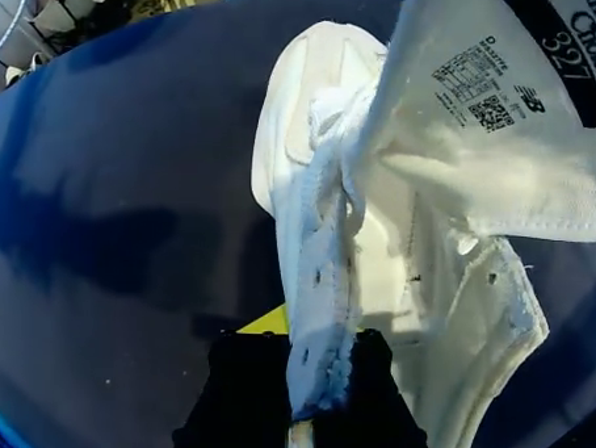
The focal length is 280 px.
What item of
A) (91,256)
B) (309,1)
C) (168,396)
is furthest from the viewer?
(309,1)

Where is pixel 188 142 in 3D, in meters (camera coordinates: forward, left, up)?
(0.198, 0.086, 0.062)

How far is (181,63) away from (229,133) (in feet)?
0.336

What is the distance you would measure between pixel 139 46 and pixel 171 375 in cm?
32.6

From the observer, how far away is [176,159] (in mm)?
197

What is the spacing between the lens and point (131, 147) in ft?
0.668

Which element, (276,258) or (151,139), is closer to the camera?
(276,258)

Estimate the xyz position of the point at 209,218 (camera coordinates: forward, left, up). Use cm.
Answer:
(18.7, 6.2, 0.3)

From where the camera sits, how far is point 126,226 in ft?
0.630

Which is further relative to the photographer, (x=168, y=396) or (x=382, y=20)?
(x=382, y=20)

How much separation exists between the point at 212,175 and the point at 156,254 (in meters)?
0.072

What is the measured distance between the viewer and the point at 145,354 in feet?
0.574

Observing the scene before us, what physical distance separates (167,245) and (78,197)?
0.121 m

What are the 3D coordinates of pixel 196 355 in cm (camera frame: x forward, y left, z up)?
(17.2, 7.1, -9.4)

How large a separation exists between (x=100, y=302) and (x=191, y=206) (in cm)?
12.1

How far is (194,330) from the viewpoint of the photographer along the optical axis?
17.5 cm

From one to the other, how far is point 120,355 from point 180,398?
2.43 inches

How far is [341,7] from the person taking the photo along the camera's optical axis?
210 mm

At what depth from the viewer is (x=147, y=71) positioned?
0.716 ft

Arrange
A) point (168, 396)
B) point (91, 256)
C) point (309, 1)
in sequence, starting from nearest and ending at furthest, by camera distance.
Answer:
1. point (168, 396)
2. point (91, 256)
3. point (309, 1)

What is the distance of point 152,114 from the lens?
207mm

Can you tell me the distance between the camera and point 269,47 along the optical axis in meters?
0.207

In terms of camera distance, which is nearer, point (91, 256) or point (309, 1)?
point (91, 256)
